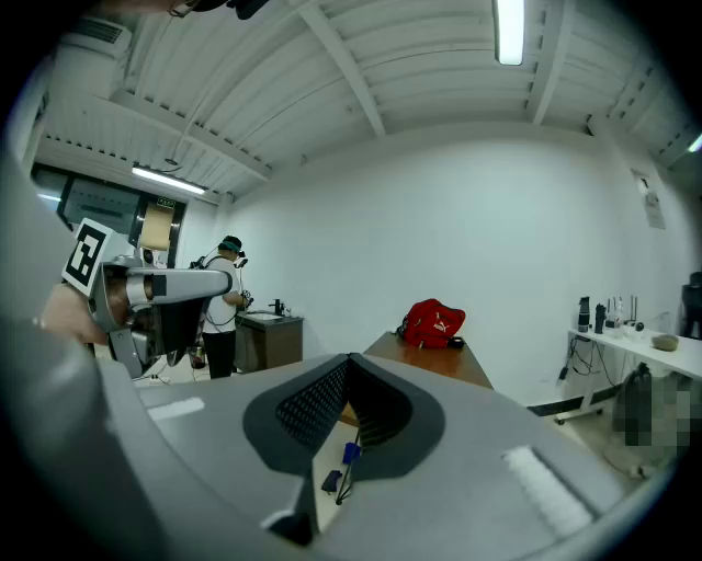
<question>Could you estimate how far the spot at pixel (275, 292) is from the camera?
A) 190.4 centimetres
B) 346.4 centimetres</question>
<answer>A</answer>
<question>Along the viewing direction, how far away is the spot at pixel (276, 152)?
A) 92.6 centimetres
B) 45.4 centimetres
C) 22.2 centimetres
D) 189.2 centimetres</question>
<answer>D</answer>
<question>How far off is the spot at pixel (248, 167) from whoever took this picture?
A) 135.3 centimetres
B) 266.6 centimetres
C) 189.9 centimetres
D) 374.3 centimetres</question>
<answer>C</answer>
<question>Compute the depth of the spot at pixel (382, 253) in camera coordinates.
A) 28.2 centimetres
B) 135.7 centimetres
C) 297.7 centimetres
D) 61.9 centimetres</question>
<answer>B</answer>
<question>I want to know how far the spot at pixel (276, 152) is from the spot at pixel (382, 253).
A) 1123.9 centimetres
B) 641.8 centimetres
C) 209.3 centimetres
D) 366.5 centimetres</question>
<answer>C</answer>
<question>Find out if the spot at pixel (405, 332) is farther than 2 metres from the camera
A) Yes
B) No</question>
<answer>B</answer>
